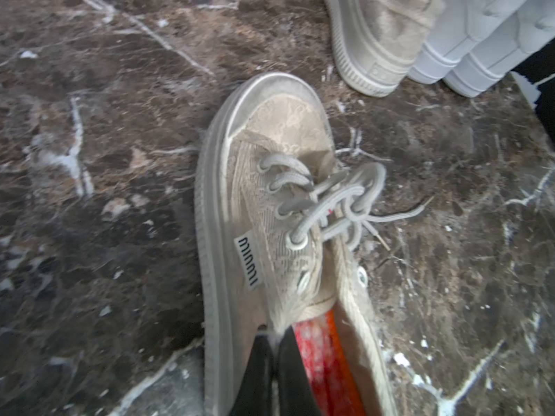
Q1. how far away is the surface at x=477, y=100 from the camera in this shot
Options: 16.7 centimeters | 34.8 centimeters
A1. 34.8 centimeters

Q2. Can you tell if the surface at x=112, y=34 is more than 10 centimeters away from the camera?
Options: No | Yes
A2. Yes

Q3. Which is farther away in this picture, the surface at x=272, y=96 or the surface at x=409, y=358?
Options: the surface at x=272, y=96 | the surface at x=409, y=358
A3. the surface at x=409, y=358

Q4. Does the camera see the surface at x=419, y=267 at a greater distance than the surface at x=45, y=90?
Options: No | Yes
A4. Yes

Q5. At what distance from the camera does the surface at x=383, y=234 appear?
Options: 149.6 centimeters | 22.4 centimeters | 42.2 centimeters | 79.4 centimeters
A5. 22.4 centimeters

